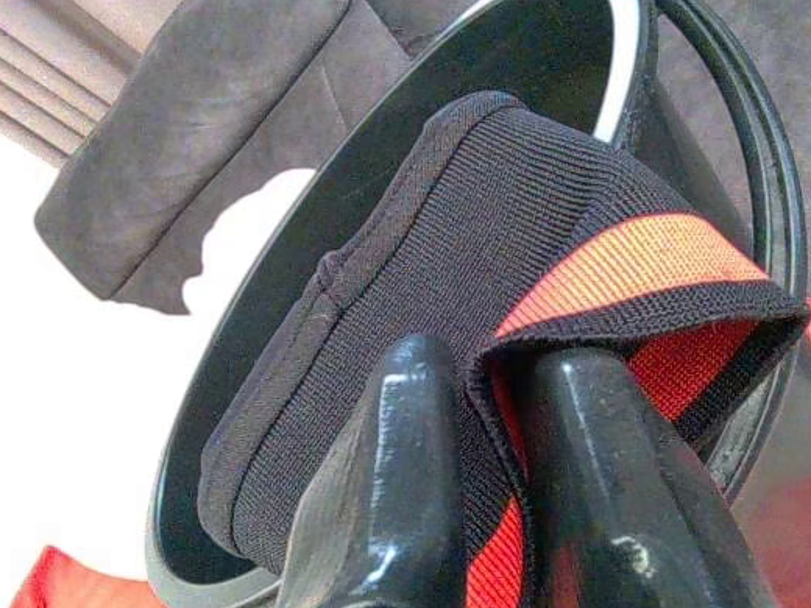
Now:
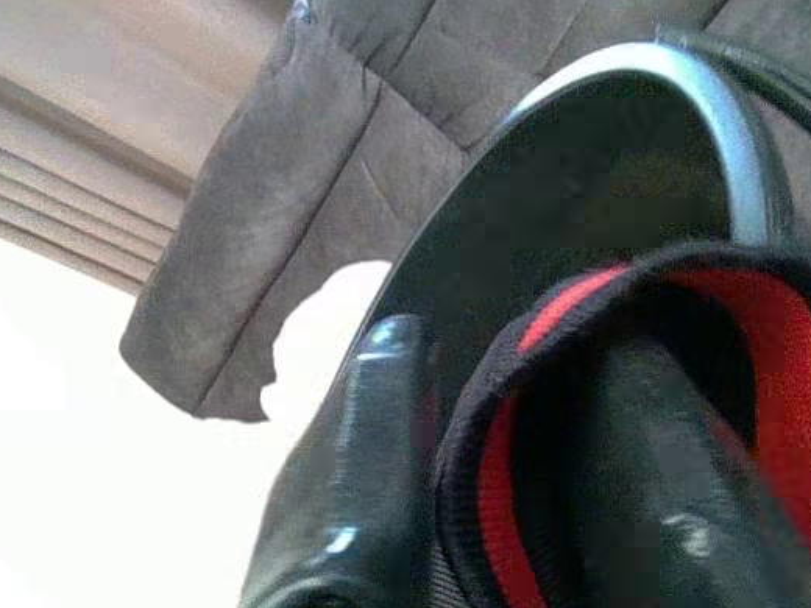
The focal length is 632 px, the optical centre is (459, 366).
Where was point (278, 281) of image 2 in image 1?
[218, 176]
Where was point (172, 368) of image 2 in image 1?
[91, 248]
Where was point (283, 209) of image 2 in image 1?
[234, 102]
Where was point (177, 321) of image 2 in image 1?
[103, 200]
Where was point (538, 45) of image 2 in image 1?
out of view
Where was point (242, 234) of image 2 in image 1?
[186, 120]
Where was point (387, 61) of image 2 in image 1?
out of view
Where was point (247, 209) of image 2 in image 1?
[195, 95]
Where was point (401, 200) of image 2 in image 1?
[356, 115]
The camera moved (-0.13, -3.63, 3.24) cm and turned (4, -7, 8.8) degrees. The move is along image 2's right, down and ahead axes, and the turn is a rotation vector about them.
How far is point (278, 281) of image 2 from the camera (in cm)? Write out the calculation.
Match in image 1: (218, 176)
Lens distortion: small
With the camera's turn undone = (218, 176) rotated by (-4, 7, -8.8) degrees = (285, 260)
Shift in y = 260 - 281 = -21 px
Pixels from centre = 260 - 366 = -106 px
Depth = (focal length * move down - pixels from centre * move ahead) / shift = (632 * (-3.63) - (-106) * 3.24) / (-21) = (-2294.16 - (-343.44)) / (-21) = -1950.72 / (-21) = 92.9 cm
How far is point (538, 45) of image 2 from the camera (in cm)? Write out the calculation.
Match in image 1: out of view, so can't triangulate
Estimated depth: about 74.3 cm
